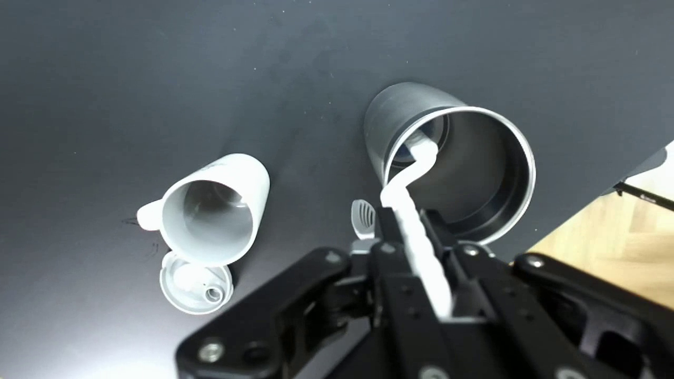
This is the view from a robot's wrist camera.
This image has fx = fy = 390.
what depth is the white twisted stirring stick at pixel (422,241) at
(in cm) Leave out the unit.
14.5

Estimate depth: pixel (134,299). (in cm) Leave out the unit.
50.3

What's the camera depth reading for pixel (467,330) (cm)? Leave out the unit.
9.3

Using depth, how far is the white twisted stirring stick at pixel (422,241) from pixel (544,193) (cm)? Leave out the unit.
39.8

What's the distance to pixel (135,91) from the camera position (cm)? Leave out the unit.
42.1

What's the distance to pixel (544,193) from the camera position (cm)? Leave out the unit.
47.5

